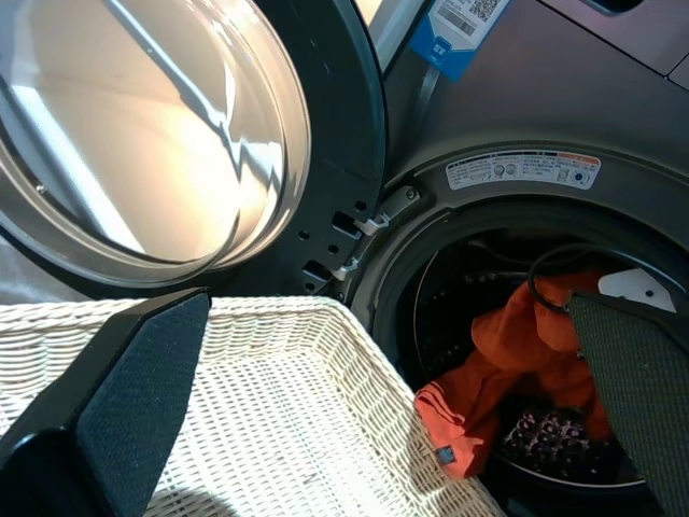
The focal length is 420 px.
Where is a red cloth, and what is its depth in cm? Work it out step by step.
Position in the image: (528, 344)
Opposite edges: (420, 414), (576, 357)
Apparent span = sqrt((576 - 420)^2 + (414 - 357)^2) = 166 px
Actual span: about 15.8 cm
Depth = focal length * actual span / apparent span = 420 * 15.8 / 166 = 40.0 cm
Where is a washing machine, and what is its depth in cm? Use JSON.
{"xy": [291, 148], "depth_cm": 35.2}
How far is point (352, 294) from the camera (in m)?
0.47
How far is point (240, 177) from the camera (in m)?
0.36
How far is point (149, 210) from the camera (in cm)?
36.3
